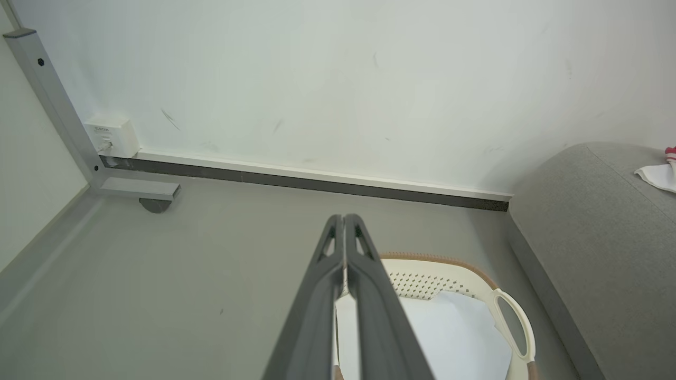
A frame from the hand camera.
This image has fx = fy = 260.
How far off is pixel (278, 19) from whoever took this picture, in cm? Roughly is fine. 49 centimeters
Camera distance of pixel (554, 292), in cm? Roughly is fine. 52 centimeters
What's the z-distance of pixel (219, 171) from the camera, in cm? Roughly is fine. 73 centimeters
